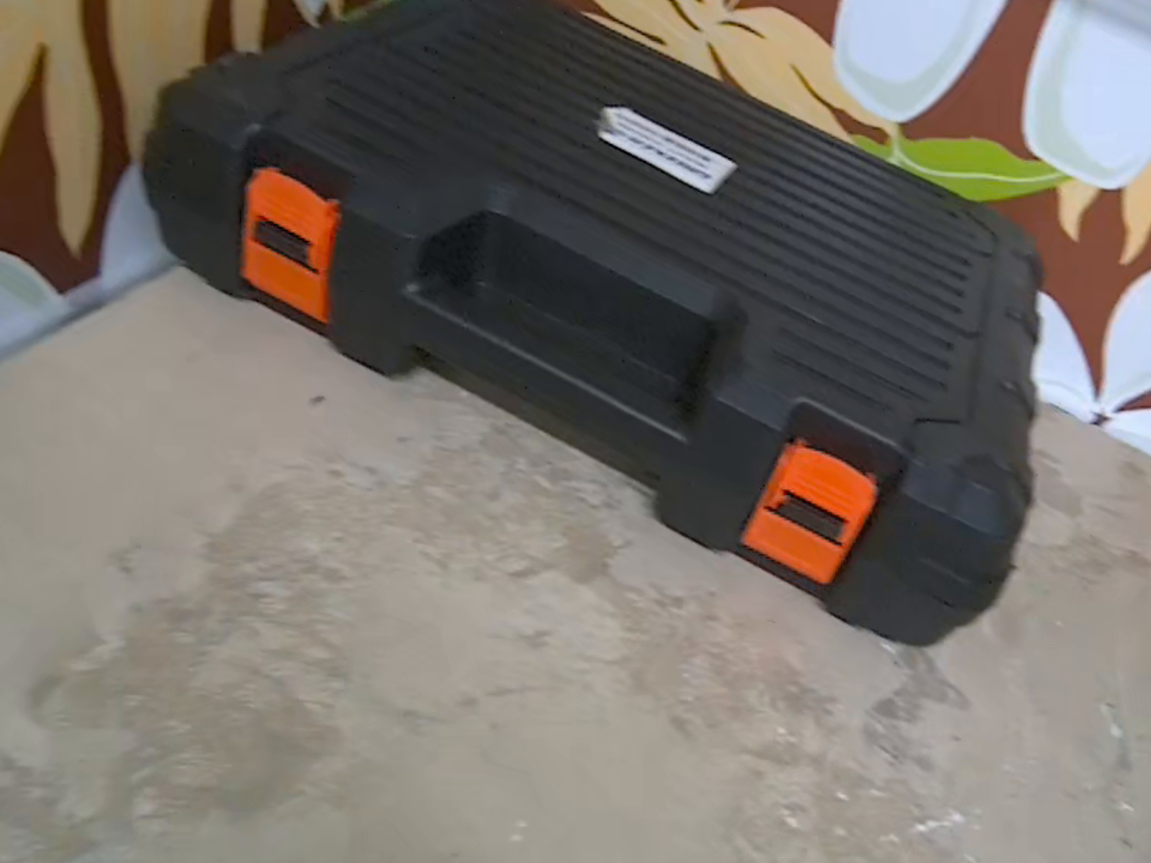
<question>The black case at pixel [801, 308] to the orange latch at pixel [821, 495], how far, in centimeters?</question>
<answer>8.1</answer>
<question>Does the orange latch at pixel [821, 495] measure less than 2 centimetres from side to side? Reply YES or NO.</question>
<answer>NO.</answer>
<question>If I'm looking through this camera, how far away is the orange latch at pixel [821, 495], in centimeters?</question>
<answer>33.8</answer>
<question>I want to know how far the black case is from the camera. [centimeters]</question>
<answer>38.1</answer>
